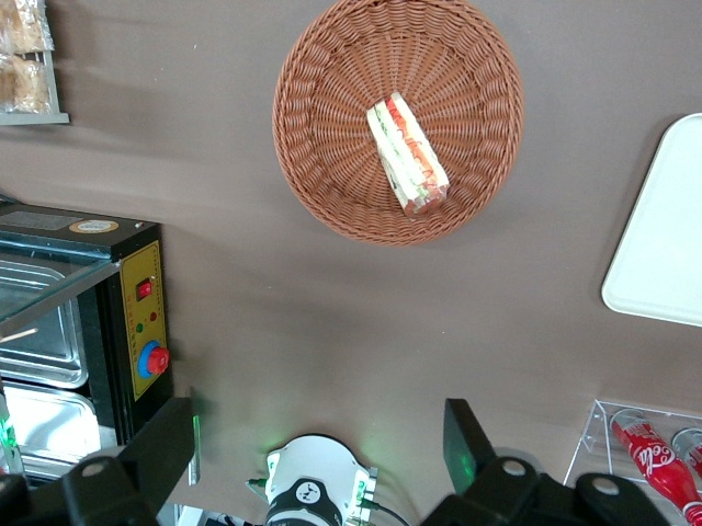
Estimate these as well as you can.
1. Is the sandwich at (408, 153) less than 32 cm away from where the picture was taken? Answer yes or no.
no
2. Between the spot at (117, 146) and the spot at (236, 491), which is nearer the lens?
the spot at (117, 146)
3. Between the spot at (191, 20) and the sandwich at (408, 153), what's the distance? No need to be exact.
approximately 33 cm
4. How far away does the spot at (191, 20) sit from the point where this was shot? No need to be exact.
approximately 54 cm
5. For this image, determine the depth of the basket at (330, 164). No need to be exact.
approximately 57 cm
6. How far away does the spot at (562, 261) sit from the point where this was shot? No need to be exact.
approximately 59 cm
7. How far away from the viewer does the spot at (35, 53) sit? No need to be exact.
approximately 56 cm
